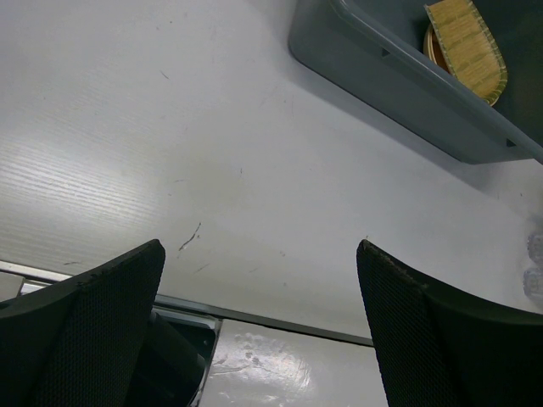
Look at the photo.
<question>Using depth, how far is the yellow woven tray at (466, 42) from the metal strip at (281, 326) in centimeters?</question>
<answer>63.0 cm</answer>
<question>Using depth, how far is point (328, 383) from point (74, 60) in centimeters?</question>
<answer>49.4 cm</answer>
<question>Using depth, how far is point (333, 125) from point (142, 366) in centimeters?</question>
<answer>40.5 cm</answer>
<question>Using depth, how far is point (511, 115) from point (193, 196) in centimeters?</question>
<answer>61.9 cm</answer>
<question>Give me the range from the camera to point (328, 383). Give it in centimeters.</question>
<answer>44.3 cm</answer>
